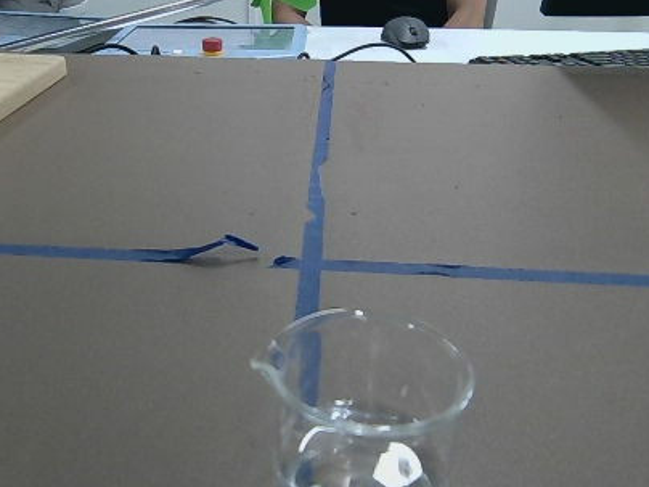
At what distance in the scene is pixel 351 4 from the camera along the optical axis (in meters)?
1.680

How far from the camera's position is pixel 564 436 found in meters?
0.258

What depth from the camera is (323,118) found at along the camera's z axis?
1.810 ft

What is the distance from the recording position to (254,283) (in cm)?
33.6

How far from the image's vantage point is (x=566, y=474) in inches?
9.55

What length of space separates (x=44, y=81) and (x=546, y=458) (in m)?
0.488

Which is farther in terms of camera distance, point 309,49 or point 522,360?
point 309,49

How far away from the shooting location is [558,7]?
746mm

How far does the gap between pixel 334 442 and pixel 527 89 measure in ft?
1.703

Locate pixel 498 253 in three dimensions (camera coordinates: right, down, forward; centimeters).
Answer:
(8.5, 0.4, 37.3)

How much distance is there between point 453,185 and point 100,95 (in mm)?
305

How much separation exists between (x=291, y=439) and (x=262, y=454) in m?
0.063

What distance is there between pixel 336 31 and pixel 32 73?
83.4 centimetres

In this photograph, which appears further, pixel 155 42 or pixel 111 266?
pixel 155 42

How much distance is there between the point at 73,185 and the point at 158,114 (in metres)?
0.137

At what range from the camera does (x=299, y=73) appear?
66.2cm

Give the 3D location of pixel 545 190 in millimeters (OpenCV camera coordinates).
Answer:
(128, -31, 445)

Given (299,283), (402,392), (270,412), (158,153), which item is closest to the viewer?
(402,392)

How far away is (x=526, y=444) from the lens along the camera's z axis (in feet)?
0.833

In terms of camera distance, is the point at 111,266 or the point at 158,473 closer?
the point at 158,473

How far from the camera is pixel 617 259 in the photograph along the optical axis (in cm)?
37.1

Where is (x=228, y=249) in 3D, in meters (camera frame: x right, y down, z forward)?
(-0.047, 0.003, 0.362)

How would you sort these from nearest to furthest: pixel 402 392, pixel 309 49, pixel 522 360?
pixel 402 392, pixel 522 360, pixel 309 49
